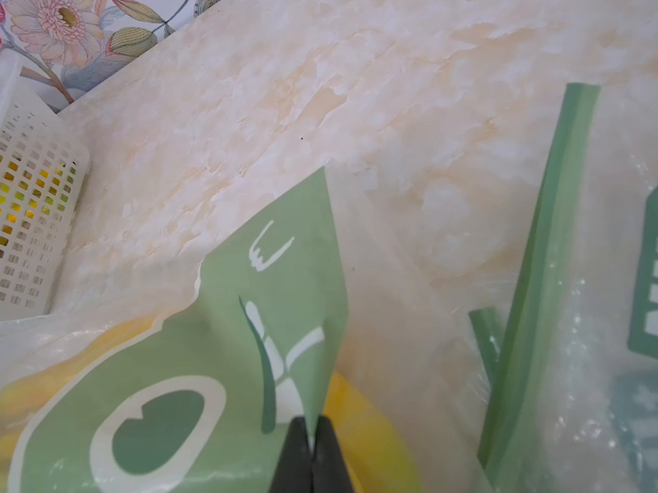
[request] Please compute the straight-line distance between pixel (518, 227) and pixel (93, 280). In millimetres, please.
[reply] 337 mm.
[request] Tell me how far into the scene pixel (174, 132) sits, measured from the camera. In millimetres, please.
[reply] 346 mm.
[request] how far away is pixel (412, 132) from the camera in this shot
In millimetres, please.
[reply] 233 mm.
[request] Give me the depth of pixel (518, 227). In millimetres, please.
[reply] 186 mm.
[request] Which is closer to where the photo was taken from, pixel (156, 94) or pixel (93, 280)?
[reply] Pixel (93, 280).
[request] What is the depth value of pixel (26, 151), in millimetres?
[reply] 330 mm.
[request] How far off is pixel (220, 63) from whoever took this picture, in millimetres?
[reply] 354 mm.
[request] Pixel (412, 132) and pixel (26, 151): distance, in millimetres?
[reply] 353 mm.
